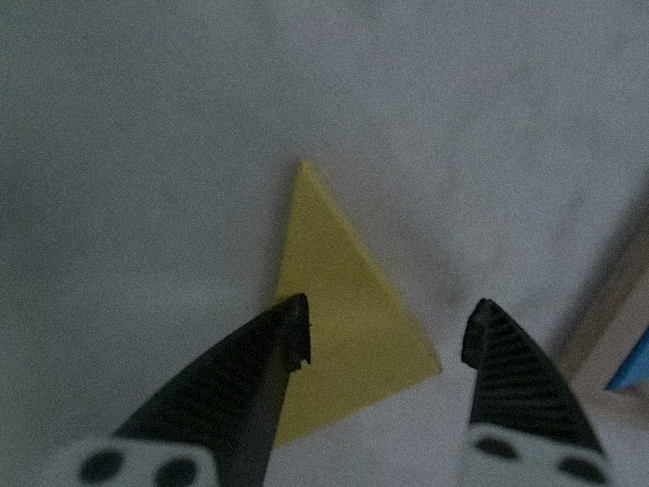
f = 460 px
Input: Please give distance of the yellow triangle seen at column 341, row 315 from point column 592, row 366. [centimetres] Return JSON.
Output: {"answer_cm": 7.0}
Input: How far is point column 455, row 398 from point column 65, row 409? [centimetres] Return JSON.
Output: {"answer_cm": 12.7}
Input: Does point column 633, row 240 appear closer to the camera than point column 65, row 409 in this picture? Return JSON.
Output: {"answer": true}
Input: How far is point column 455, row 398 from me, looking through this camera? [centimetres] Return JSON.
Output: {"answer_cm": 14.7}
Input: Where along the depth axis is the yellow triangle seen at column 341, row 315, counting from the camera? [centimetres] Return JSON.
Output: {"answer_cm": 13.2}
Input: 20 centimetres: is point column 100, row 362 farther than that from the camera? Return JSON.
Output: {"answer": false}
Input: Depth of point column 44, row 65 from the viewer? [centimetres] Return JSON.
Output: {"answer_cm": 10.5}
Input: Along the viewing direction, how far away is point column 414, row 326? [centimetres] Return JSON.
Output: {"answer_cm": 13.4}
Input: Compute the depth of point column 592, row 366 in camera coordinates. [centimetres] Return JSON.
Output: {"answer_cm": 12.6}
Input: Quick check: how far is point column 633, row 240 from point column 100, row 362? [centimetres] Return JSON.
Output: {"answer_cm": 15.7}
